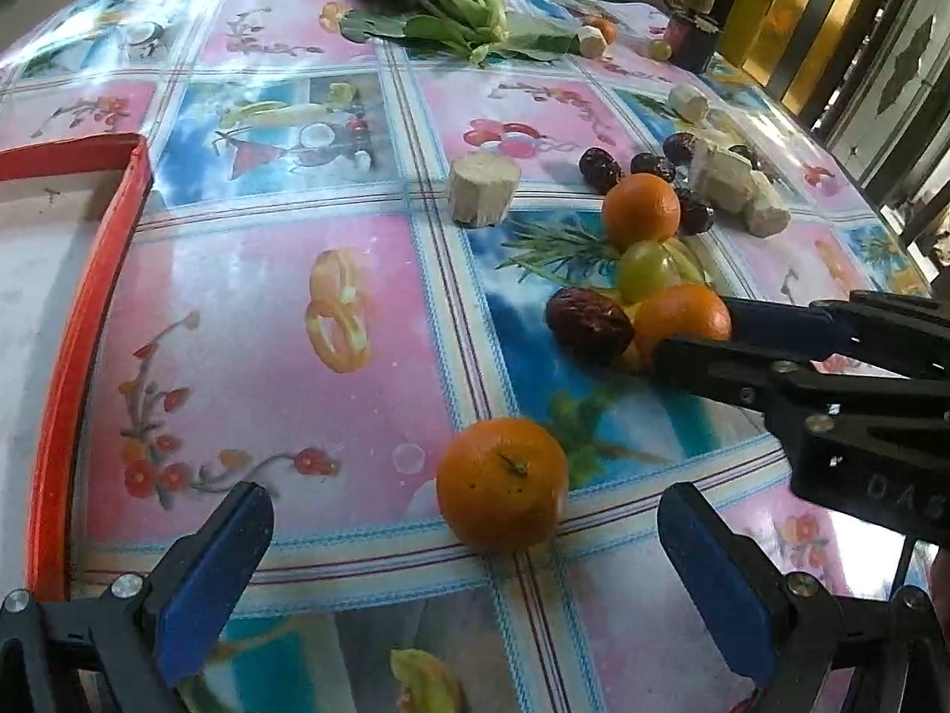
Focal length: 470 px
1. Width of the orange at pixel column 503, row 472 greater than 60mm?
(A) No
(B) Yes
(A)
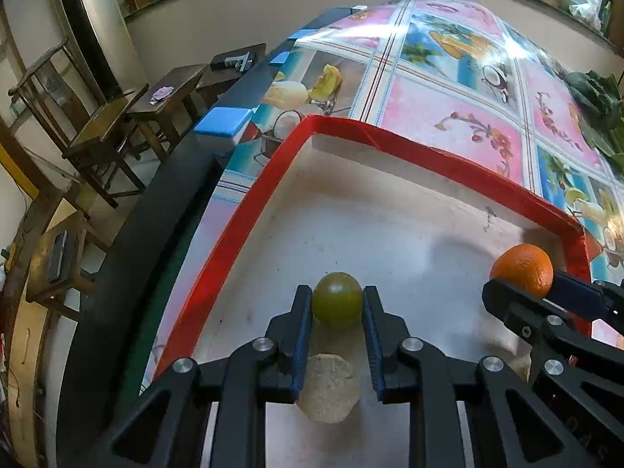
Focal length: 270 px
2. Width of the small green round fruit at pixel column 337, row 298 greater than 43mm?
(A) Yes
(B) No
(B)
